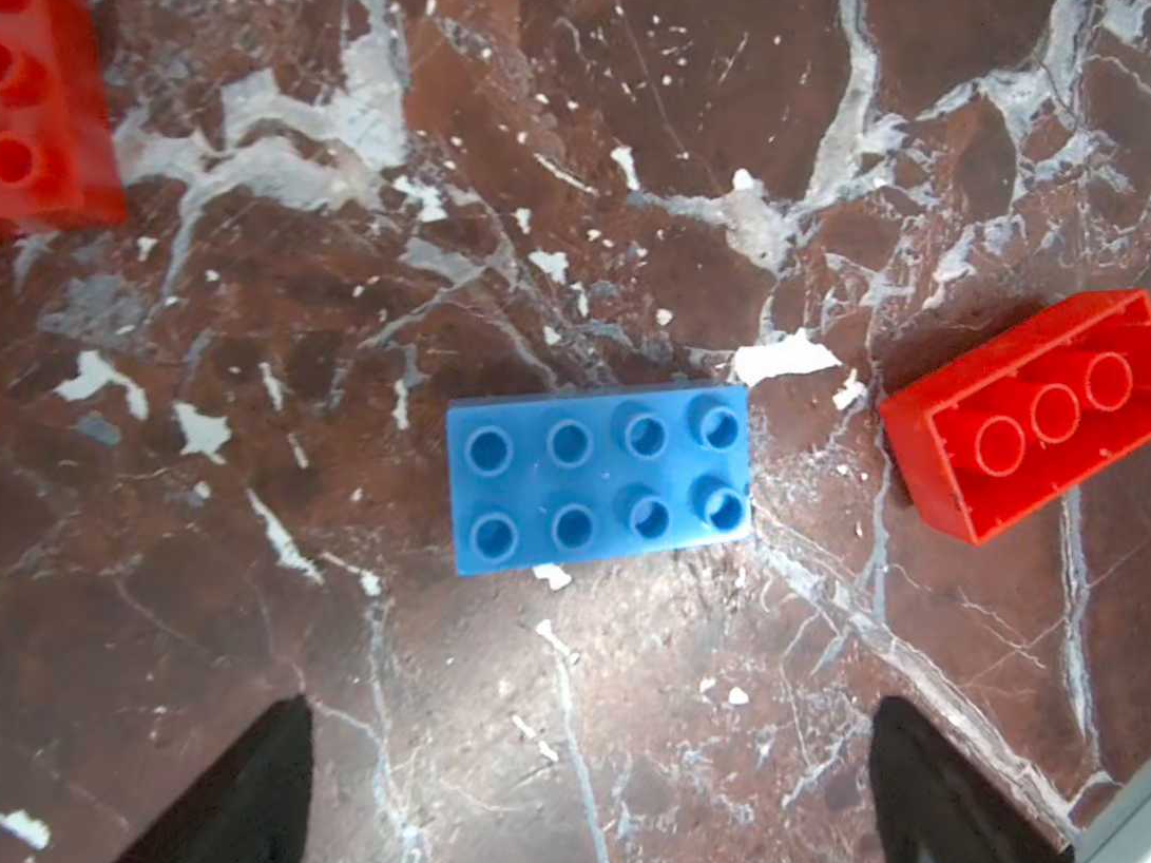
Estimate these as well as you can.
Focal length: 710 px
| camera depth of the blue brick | 0.146 metres |
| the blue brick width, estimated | 0.032 metres |
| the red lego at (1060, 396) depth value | 0.167 metres |
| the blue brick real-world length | 0.063 metres |
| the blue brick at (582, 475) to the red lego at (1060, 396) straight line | 0.115 metres |
